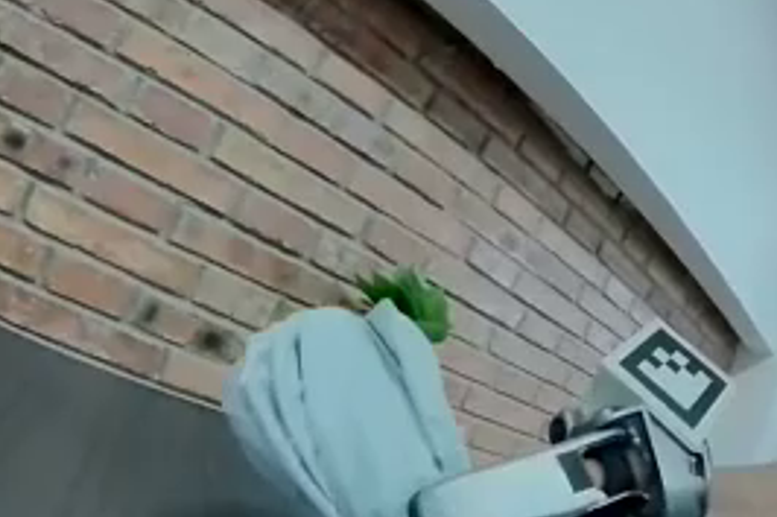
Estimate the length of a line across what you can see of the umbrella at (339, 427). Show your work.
True span ≈ 9.2 cm
Edge pixels: (257, 469), (440, 378)
Apparent span = √((440 - 257)² + (469 - 378)²) = 204 px
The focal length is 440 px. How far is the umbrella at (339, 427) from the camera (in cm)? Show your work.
Depth = focal length · true span / apparent span = 440 · 9.2 / 204 = 19.8 cm
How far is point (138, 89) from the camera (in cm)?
45.7
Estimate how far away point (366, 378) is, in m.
0.194
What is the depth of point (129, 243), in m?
0.489
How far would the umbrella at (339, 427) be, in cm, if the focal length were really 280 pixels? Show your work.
Depth = focal length · true span / apparent span = 280 · 9.2 / 204 = 12.6 cm
